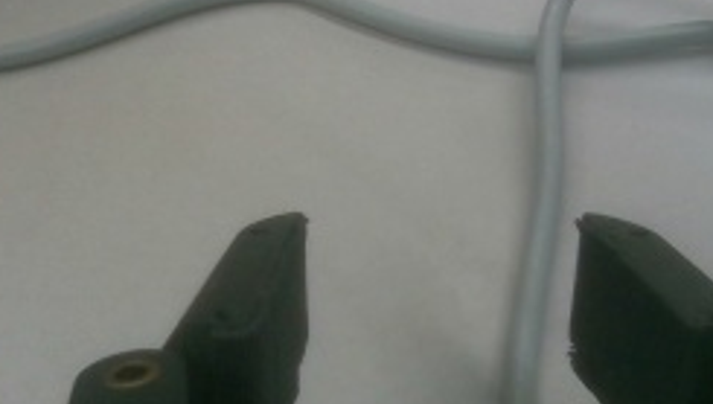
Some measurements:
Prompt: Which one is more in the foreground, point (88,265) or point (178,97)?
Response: Point (88,265).

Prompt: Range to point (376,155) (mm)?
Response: 179 mm.

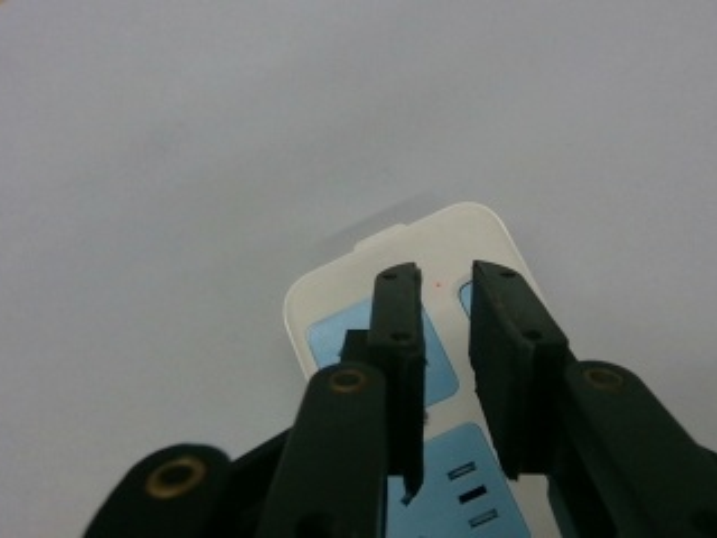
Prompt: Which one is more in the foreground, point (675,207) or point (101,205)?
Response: Point (675,207).

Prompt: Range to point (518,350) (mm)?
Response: 74 mm.

